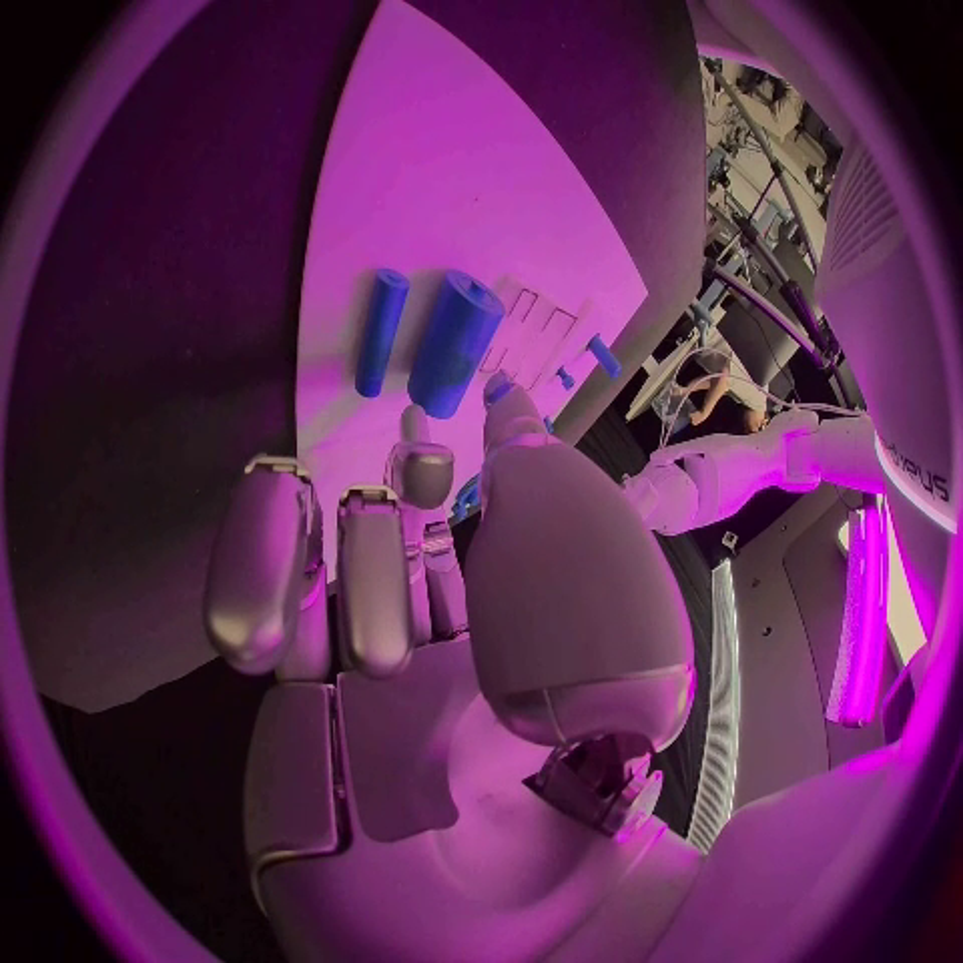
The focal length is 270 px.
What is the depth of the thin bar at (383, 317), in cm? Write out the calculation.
Actual span ≈ 5.0 cm
Edge pixels: (365, 395), (394, 272)
Apparent span = √((394 − 365)² + (395 − 272)²) = 126 px
Depth = focal length × actual span ÷ apparent span = 270 × 5.0 ÷ 126 = 10.7 cm
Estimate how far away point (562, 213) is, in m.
0.128
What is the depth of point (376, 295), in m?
0.095
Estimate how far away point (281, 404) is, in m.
0.114
